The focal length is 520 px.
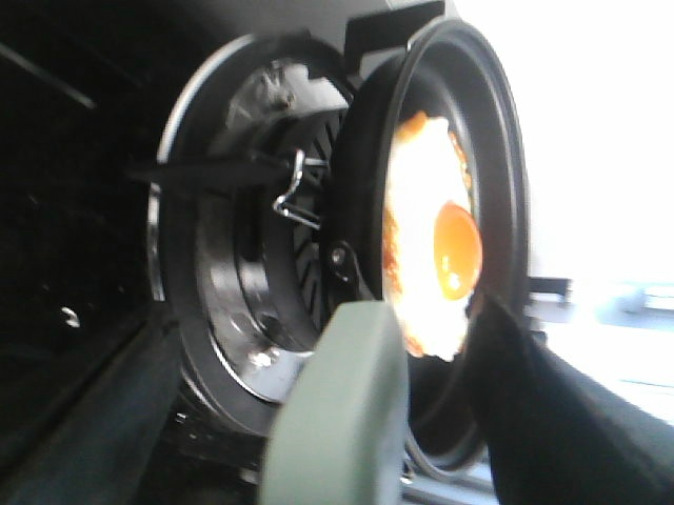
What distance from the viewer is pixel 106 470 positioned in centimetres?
8.1

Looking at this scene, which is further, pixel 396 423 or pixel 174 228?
pixel 174 228

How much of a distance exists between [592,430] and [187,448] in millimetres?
158

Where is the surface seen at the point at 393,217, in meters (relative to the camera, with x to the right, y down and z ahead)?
(0.019, -0.004, 0.176)

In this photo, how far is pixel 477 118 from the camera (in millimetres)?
238

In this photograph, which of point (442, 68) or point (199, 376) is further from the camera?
point (442, 68)

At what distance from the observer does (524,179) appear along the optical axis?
26.1 cm

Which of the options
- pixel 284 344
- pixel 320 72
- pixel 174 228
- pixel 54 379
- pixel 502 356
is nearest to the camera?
pixel 54 379

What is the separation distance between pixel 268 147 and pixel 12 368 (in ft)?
0.35

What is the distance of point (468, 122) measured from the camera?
0.24 meters

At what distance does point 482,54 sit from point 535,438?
16.4cm

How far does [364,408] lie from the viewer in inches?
2.63

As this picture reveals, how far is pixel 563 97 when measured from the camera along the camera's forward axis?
0.54 meters

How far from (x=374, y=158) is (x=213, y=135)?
0.232 feet

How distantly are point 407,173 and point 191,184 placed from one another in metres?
0.08

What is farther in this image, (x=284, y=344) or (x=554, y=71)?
(x=554, y=71)

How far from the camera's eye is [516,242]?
0.877 ft

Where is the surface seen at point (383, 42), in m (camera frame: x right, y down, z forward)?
(0.021, -0.084, 0.234)

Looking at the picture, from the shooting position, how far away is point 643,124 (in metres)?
0.56

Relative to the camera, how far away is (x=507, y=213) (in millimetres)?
266

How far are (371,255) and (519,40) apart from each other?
41.5 centimetres

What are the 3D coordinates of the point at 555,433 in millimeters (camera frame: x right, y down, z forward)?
(34, 32, 81)

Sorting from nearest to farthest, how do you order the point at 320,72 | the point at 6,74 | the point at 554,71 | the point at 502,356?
the point at 502,356 → the point at 6,74 → the point at 320,72 → the point at 554,71
